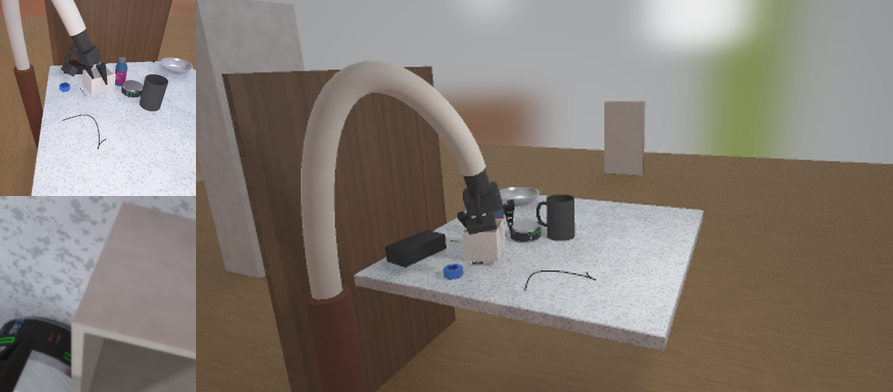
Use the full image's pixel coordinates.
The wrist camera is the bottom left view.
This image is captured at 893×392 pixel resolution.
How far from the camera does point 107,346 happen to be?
0.19m

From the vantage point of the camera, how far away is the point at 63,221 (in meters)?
0.14

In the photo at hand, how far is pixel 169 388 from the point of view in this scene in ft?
0.56

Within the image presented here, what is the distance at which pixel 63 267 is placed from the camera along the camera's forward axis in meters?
0.17

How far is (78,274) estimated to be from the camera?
175mm

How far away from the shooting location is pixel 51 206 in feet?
0.46
